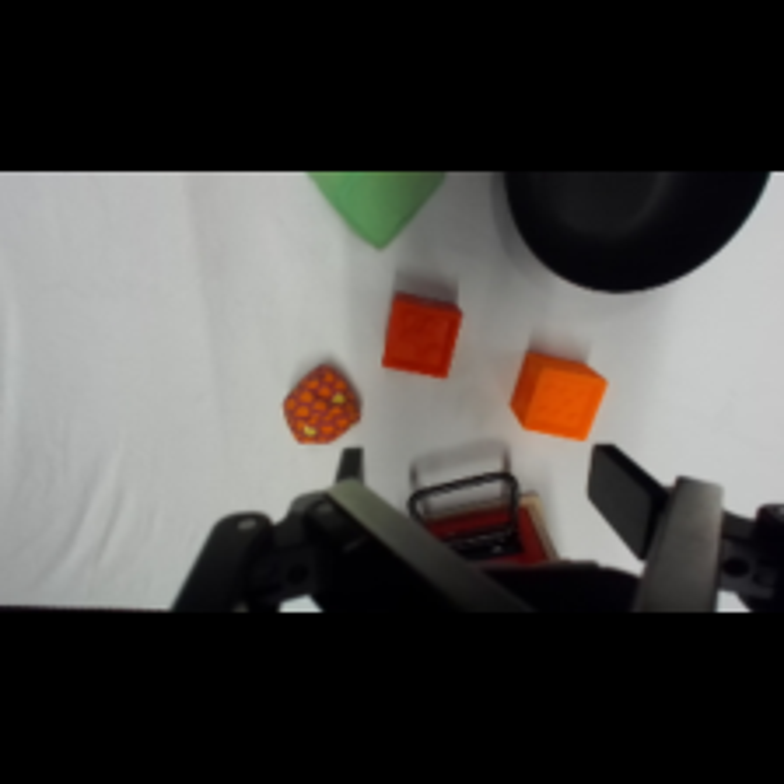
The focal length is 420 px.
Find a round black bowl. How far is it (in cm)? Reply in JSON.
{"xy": [617, 232], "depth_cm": 35.0}
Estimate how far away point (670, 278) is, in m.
0.31
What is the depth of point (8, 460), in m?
0.46
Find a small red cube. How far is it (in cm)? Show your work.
Pixel: (421, 334)
Edge pixels: (415, 373), (429, 301)
Size in the image = sqrt((429 - 415)^2 + (373 - 301)^2) = 73 px
Real size: about 5.9 cm
Distance = focal length * real size / size in the image = 420 * 5.9 / 73 = 33.9 cm
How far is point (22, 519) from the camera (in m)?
0.48
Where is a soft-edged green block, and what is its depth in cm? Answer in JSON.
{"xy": [376, 204], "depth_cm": 33.0}
